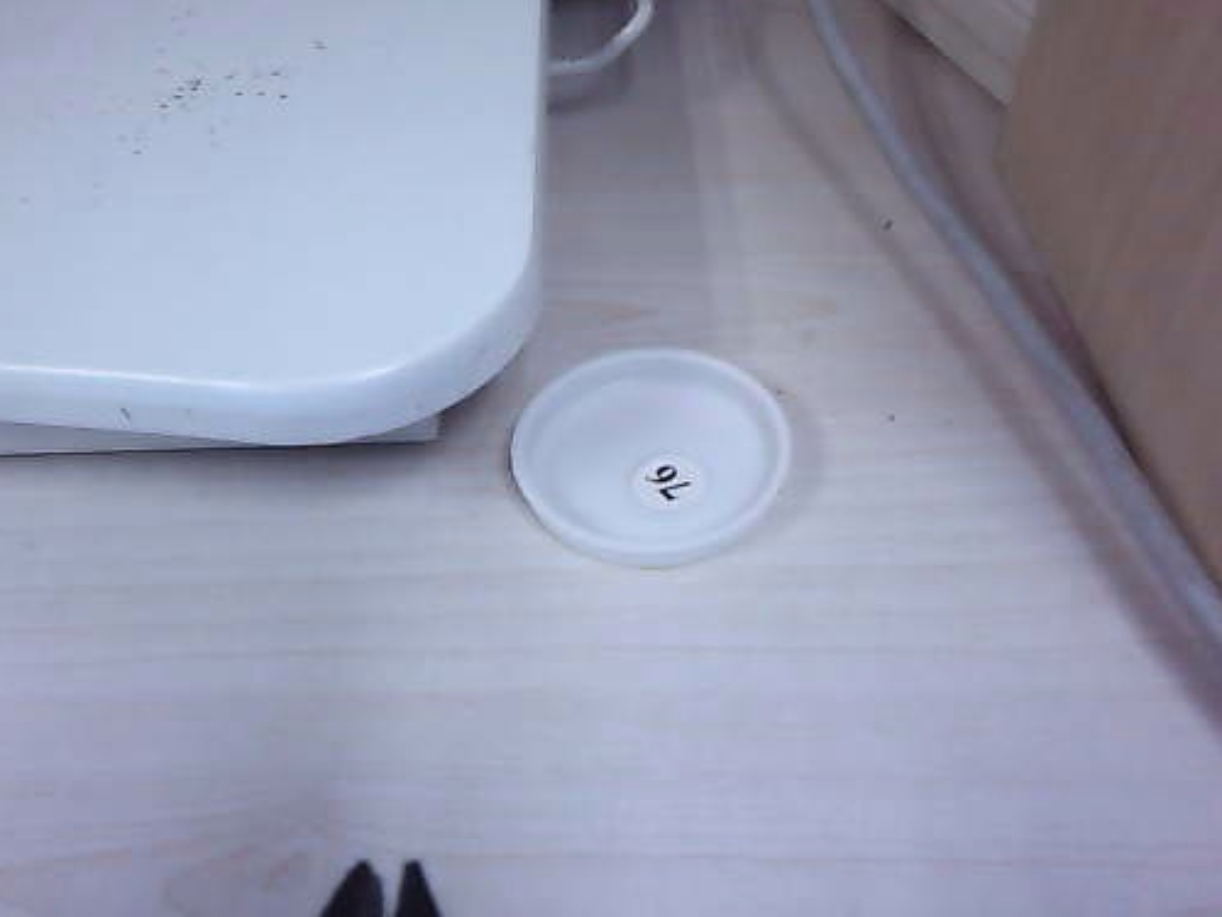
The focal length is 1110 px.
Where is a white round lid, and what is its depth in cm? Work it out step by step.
Pixel: (648, 458)
Endpoints: (509, 456), (793, 456)
Size in pixels = 793 - 509 = 284 px
Real size ≈ 7.0 cm
Depth = focal length × real size / size in pixels = 1110 × 7.0 / 284 = 27.4 cm
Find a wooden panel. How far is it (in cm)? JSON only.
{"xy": [1157, 179], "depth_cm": 25.1}
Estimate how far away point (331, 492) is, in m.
0.28
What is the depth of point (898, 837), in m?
0.21
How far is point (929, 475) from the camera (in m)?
0.27
